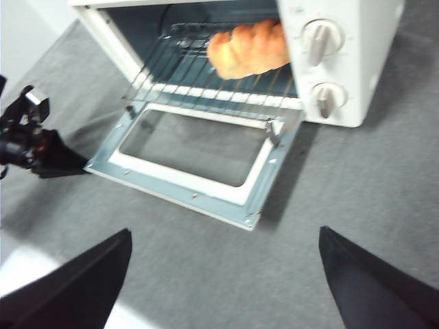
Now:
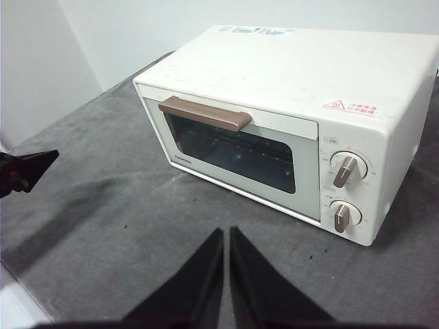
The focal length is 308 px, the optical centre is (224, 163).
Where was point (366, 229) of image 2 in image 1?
[353, 108]
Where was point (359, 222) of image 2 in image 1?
[345, 102]
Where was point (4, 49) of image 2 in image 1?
out of view
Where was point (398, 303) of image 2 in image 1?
[395, 175]
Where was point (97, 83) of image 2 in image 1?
[53, 33]
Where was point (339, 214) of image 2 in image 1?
[322, 99]
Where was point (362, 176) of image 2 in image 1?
[339, 46]
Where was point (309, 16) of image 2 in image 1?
out of view
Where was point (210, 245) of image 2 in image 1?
on the gripper
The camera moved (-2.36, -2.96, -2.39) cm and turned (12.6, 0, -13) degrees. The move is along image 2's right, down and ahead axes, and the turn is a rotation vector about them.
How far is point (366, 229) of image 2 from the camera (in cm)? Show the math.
In image 1: (353, 108)
Lens distortion: small
Without the rotation = (353, 108) rotated by (-12.6, 0, 13) degrees = (354, 206)
Shift in y = 206 - 229 = -23 px
Pixels from centre = 206 - 163 = 43 px
Depth = (focal length · move down - pixels from centre · move ahead) / shift = (308 · (-2.96) - 43 · (-2.39)) / (-23) = (-911.68 - (-102.77)) / (-23) = -808.91 / (-23) = 35.2 cm
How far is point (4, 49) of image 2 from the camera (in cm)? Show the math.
In image 1: out of view, so can't triangulate
Depth by eye ≈ 123.8 cm
